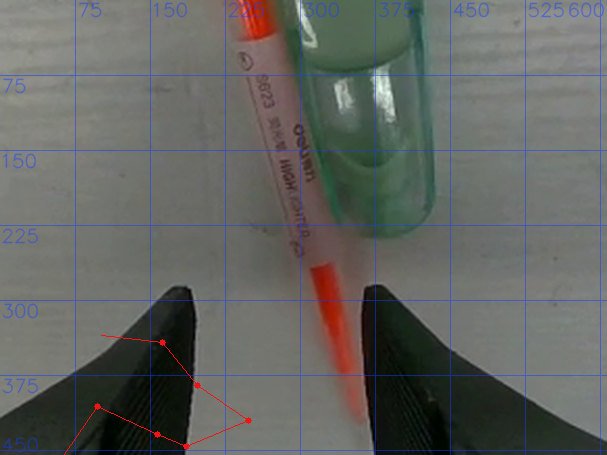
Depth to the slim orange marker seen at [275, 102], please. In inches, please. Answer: 6.0 in
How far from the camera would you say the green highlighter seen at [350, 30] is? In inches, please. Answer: 5.4 in
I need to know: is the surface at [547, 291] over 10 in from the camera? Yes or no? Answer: no
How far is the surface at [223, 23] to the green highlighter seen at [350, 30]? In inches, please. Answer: 1.1 in
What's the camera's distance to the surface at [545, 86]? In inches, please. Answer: 6.1 in
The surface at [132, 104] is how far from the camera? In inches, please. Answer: 6.3 in
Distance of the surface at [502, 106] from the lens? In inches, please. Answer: 6.2 in
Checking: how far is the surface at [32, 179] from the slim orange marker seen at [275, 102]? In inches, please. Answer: 2.2 in
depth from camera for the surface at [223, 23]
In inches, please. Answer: 6.0 in
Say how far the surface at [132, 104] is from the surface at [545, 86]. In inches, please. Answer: 3.2 in
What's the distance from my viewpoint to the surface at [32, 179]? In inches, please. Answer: 6.6 in
